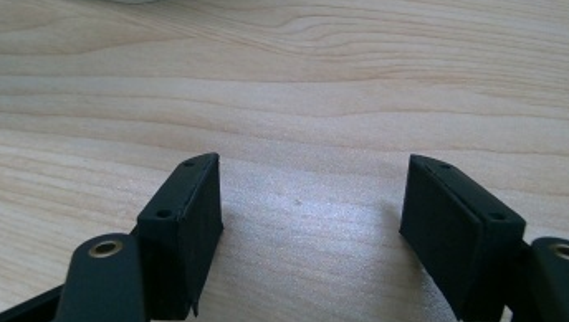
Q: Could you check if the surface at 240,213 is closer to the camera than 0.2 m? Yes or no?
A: yes
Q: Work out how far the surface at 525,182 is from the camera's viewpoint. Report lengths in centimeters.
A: It's roughly 11.7 cm from the lens.
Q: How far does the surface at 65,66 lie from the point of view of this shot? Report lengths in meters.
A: It's 0.140 m away.
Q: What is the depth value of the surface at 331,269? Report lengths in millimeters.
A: Close to 101 mm.
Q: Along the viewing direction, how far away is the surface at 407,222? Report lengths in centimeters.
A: It's about 10.3 cm away.
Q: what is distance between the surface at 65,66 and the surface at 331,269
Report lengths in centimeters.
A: About 12.7 cm.
